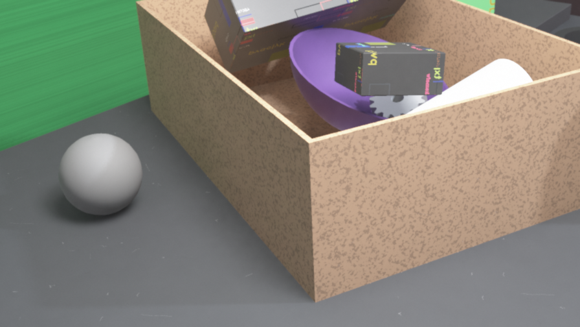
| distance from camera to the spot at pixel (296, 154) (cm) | 46.6 |
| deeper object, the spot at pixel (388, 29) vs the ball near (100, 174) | spot at pixel (388, 29) |
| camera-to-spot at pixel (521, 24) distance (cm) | 62.4 |
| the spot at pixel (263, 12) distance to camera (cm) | 63.6 |
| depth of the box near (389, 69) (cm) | 56.1 |
